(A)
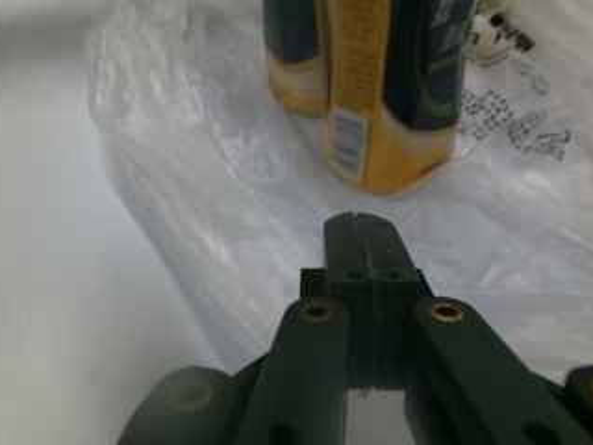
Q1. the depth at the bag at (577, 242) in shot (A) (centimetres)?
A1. ~16 cm.

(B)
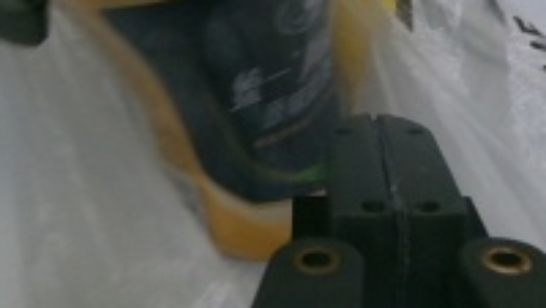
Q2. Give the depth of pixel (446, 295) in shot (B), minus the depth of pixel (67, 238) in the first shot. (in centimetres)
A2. -11 cm.

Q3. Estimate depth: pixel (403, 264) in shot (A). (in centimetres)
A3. ~8 cm.

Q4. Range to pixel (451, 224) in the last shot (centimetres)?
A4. ~8 cm.

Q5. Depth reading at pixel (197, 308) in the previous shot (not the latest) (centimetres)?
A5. ~16 cm.

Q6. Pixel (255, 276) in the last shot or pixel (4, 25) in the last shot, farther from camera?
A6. Pixel (255, 276) in the last shot.

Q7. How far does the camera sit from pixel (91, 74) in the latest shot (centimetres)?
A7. ~24 cm.

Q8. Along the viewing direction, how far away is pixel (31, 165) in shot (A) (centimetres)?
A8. ~22 cm.

